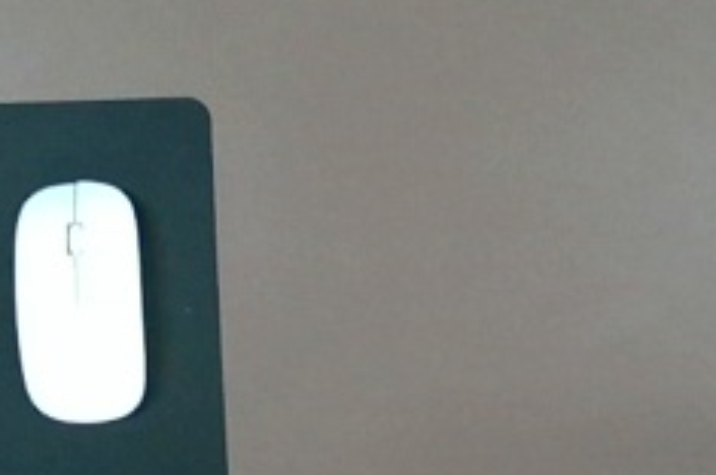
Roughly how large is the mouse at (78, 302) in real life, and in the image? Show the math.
Real size: about 11.3 cm
Edges: (72, 184), (85, 424)
Size in the image = sqrt((85 - 72)^2 + (424 - 184)^2) = 240 px
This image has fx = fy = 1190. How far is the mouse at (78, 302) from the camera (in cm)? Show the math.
Distance = focal length * real size / size in the image = 1190 * 11.3 / 240 = 56.0 cm
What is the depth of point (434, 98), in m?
0.570
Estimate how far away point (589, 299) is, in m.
0.584
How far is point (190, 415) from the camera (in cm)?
57.6
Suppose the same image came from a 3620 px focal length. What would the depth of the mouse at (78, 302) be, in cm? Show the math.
Distance = focal length * real size / size in the image = 3620 * 11.3 / 240 = 170.4 cm
